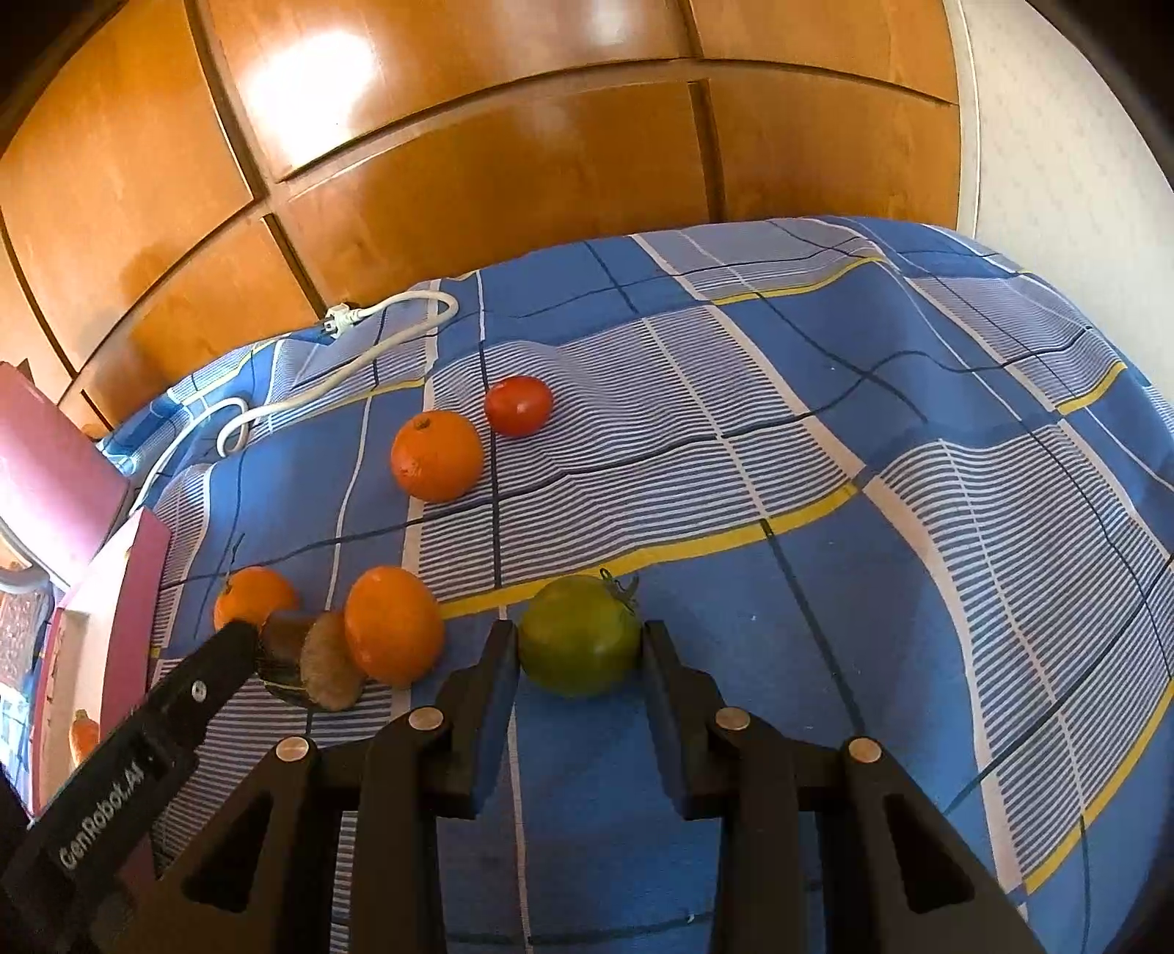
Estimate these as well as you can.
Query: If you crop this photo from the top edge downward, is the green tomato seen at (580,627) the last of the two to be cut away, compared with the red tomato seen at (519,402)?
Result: yes
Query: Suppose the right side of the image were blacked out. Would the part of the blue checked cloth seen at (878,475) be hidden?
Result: yes
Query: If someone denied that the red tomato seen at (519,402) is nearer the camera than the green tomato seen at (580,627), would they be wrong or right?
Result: right
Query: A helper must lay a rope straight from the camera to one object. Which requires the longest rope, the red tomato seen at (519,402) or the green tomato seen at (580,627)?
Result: the red tomato
